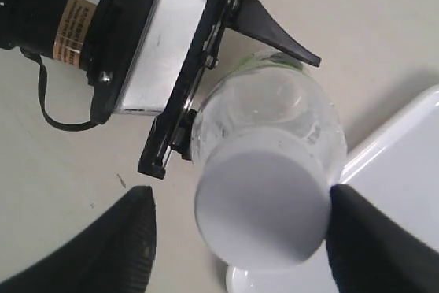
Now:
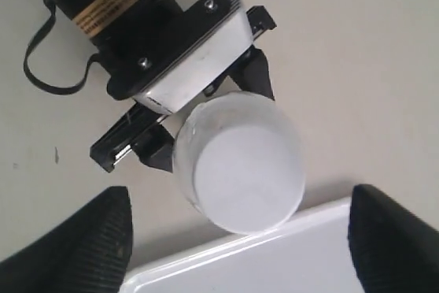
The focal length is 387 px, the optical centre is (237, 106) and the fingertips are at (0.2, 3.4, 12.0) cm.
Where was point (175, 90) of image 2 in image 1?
[150, 89]
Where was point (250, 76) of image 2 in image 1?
[247, 25]
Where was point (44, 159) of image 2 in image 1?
[113, 189]
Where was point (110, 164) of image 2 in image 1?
[160, 170]
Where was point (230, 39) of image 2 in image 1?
[177, 8]
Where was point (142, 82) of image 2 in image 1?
[113, 96]
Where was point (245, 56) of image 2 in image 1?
[233, 6]
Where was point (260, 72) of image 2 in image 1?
[255, 17]
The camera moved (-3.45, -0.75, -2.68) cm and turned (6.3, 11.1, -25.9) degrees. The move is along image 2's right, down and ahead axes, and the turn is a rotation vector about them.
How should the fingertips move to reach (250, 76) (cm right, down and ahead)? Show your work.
Match in image 1: (247, 25)
Lens distortion: small
Without the rotation = (247, 25) rotated by (-6.3, -11.1, 25.9) degrees = (199, 63)
Parallax in x = 199 − 250 = -51 px
Pixels from centre = 199 − 237 = -38 px
Depth = (focal length × move right − pixels from centre × move ahead) ÷ parallax = (387 × (-3.45) − (-38) × (-2.68)) ÷ (-51) = (-1335.15 − 101.84) ÷ (-51) = -1436.99 ÷ (-51) = 28.2 cm
Right of the camera = (x − centre x) × depth ÷ focal length = (250 − 237) × 28.2 ÷ 387 = 0.9 cm
Down from the camera = (y − centre y) × depth ÷ focal length = (76 − 106) × 28.2 ÷ 387 = -2.2 cm
From the fingertips = (right, down, depth) − fingertips = (0.9, -2.2, 28.2) − (0.2, 3.4, 12.0) = (0.7, -5.6, 16.2) cm
Between the fingers? no
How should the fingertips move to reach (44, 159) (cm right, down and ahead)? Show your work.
Match in image 1: (113, 189)
Lens distortion: small
Without the rotation = (113, 189) rotated by (-6.3, -11.1, 25.9) degrees = (-16, 155)
Parallax in x = -16 − 44 = -60 px
Pixels from centre = -16 − 237 = -253 px
Depth = (focal length × move right − pixels from centre × move ahead) ÷ parallax = (387 × (-3.45) − (-253) × (-2.68)) ÷ (-60) = (-1335.15 − 678.04) ÷ (-60) = -2013.19 ÷ (-60) = 33.6 cm
Right of the camera = (x − centre x) × depth ÷ focal length = (44 − 237) × 33.6 ÷ 387 = -16.8 cm
Down from the camera = (y − centre y) × depth ÷ focal length = (159 − 106) × 33.6 ÷ 387 = 4.6 cm
From the fingertips = (right, down, depth) − fingertips = (-16.8, 4.6, 33.6) − (0.2, 3.4, 12.0) = (-17.0, 1.2, 21.6) cm
Between the fingers? no
